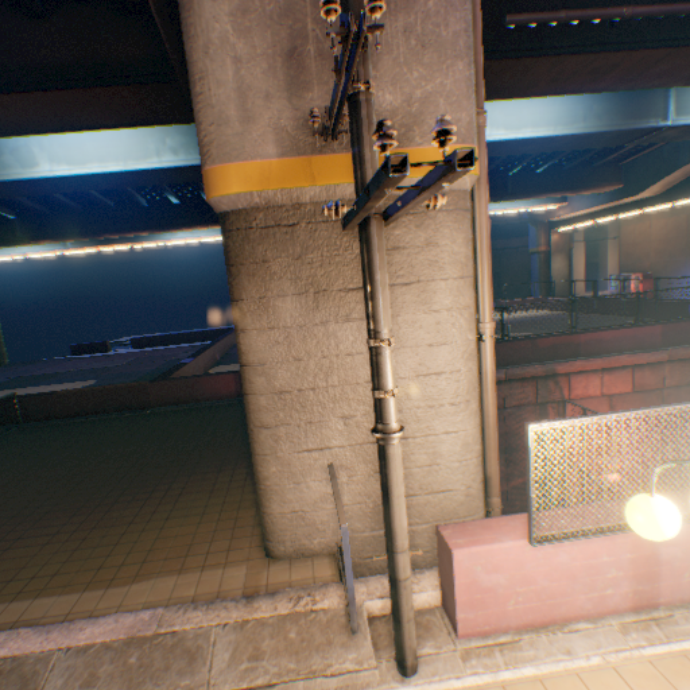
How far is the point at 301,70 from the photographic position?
15.8ft

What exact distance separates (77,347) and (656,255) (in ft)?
149

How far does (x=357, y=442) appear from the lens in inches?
216

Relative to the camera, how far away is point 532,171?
1042 inches

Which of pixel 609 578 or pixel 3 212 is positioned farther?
pixel 3 212

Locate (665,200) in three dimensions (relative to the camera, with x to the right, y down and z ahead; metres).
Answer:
(18.51, -8.33, 26.05)

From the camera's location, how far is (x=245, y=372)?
5.28 meters

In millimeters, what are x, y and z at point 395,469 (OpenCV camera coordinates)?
(425, 1070, 3659)

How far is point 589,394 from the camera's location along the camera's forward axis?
51.8 feet

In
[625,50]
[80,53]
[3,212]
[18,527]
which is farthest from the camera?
[3,212]

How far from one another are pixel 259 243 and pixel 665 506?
435cm

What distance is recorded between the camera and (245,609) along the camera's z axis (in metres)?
4.62

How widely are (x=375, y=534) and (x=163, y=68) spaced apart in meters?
9.20

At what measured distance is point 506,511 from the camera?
1603 cm

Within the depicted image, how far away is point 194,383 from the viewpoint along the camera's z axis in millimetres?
14215

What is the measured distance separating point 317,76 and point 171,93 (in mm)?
5603

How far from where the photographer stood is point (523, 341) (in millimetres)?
15455

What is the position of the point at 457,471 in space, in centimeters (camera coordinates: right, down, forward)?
(147, 167, 569)

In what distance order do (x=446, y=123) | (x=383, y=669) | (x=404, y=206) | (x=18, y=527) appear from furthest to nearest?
(x=18, y=527) → (x=383, y=669) → (x=404, y=206) → (x=446, y=123)

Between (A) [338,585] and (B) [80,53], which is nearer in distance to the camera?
(A) [338,585]

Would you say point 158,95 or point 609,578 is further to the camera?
point 158,95

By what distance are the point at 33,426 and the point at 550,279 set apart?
37711 mm

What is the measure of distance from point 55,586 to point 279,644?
3.29 meters
